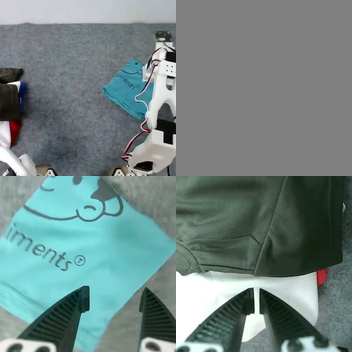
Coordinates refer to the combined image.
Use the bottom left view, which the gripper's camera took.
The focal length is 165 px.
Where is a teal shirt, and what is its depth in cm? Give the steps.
Position in the image: (90, 238)
Edges: (24, 319), (123, 198)
Size in pixels = √((123 - 24)² + (319 - 198)²) = 156 px
True size ≈ 19.0 cm
Distance from the camera = focal length · true size / size in pixels = 165 · 19.0 / 156 = 20.1 cm
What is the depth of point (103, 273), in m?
0.203
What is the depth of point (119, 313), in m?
0.213
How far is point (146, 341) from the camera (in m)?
0.075
